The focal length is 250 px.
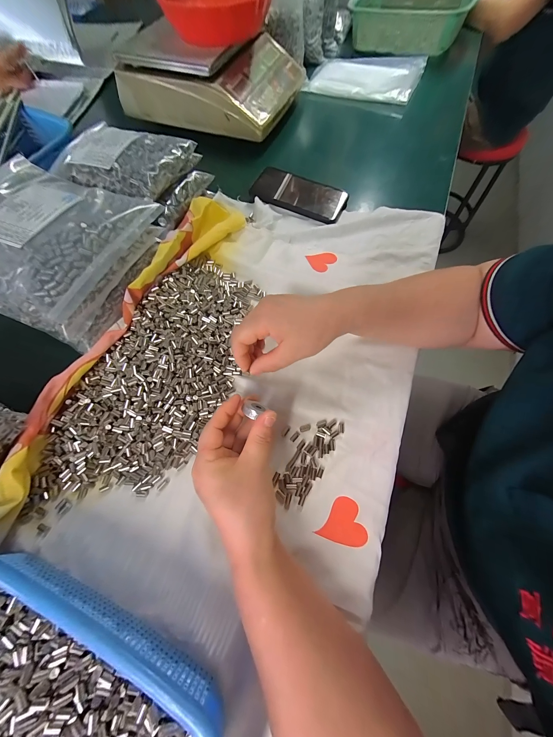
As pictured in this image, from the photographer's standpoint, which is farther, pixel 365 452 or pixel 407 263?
pixel 407 263

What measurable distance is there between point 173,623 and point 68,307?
323 mm

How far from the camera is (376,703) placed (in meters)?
0.163

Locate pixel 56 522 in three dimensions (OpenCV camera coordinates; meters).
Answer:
(-0.223, 0.157, 0.253)

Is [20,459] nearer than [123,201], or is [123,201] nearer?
[20,459]

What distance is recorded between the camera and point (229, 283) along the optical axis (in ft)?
1.224

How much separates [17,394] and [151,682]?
462mm

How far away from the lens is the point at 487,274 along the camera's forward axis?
27.1 cm

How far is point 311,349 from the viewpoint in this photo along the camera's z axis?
0.242m

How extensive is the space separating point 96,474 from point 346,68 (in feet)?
3.225

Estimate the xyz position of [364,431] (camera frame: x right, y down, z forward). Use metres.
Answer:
(0.098, 0.071, 0.276)

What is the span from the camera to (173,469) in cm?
27.1

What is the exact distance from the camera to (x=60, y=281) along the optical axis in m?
0.257

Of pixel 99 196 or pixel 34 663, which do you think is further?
pixel 99 196

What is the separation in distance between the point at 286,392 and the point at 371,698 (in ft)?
0.792

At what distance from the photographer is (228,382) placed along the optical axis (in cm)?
30.7

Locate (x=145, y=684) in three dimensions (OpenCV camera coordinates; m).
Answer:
(-0.081, 0.196, 0.153)

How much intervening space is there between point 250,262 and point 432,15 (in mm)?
809

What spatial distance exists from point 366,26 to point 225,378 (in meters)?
0.966

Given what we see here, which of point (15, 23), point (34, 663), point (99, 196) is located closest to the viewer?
point (34, 663)

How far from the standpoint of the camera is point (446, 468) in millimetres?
341

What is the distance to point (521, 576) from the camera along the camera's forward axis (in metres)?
0.172

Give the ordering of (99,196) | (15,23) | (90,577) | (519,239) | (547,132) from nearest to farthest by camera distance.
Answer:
(90,577) < (99,196) < (15,23) < (547,132) < (519,239)
